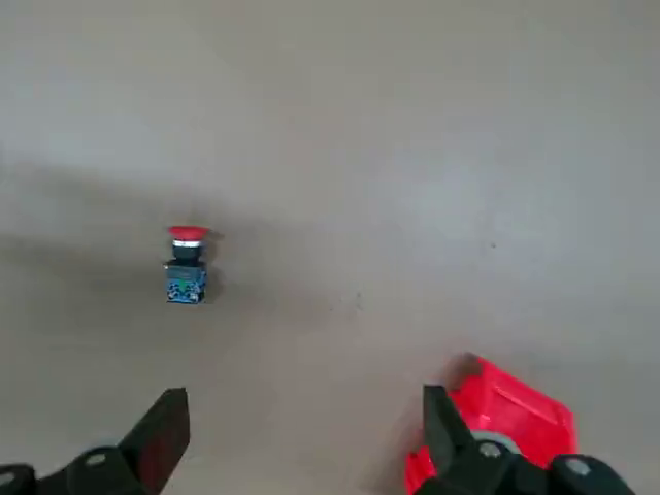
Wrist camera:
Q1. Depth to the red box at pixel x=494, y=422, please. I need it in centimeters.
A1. 40.9

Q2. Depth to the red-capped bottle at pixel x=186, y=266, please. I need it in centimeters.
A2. 40.6

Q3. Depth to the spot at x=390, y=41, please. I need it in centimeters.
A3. 41.0

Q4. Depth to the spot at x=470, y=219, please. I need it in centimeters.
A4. 42.4

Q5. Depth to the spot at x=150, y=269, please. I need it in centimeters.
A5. 43.1

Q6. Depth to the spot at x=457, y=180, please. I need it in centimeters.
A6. 42.1

